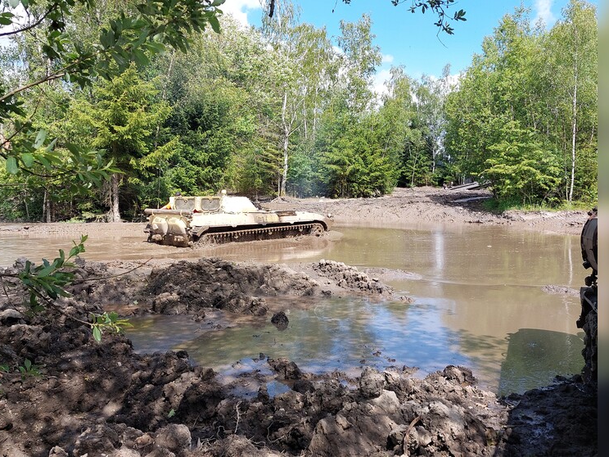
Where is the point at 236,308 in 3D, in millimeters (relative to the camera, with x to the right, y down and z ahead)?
(-1136, 1341, 8148)

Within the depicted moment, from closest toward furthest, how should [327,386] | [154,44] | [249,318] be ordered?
[154,44]
[327,386]
[249,318]

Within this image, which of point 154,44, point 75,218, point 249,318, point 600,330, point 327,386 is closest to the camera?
point 600,330

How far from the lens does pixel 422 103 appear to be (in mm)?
59407

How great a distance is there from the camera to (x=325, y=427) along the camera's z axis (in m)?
3.32

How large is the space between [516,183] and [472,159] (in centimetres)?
543

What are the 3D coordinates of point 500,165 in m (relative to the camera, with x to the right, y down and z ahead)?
(10.46, -3.39, 26.22)

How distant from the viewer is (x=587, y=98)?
79.9 ft

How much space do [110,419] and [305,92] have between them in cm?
3526

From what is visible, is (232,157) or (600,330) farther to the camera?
(232,157)

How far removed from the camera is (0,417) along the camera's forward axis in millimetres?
3466

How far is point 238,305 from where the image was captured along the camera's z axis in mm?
8195

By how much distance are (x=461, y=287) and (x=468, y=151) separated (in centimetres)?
2499

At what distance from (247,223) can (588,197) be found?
63.2 feet

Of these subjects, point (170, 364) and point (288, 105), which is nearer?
point (170, 364)

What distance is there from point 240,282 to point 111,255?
5577 millimetres

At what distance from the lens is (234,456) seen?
2894 millimetres

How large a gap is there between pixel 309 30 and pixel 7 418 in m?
34.9

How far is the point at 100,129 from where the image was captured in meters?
20.0

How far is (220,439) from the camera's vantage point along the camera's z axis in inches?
134

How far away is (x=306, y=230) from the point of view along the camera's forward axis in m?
18.6

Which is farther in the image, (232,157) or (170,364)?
(232,157)

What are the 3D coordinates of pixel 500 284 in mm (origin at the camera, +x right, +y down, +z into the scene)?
(4161, 1190, 10426)
